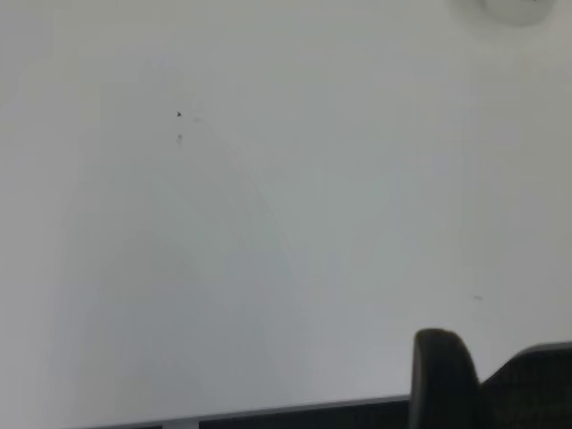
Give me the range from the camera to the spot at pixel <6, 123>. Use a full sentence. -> Measured from the camera, the spot at pixel <6, 123> is 55.8 centimetres away.
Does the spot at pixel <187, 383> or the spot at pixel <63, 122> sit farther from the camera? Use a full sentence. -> Of the spot at pixel <187, 383> and the spot at pixel <63, 122>, the camera is farther from the spot at pixel <63, 122>.
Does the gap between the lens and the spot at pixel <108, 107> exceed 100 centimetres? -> No.
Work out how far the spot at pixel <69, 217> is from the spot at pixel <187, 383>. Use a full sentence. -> From the spot at pixel <69, 217> to the spot at pixel <187, 383> it is 15.3 centimetres.
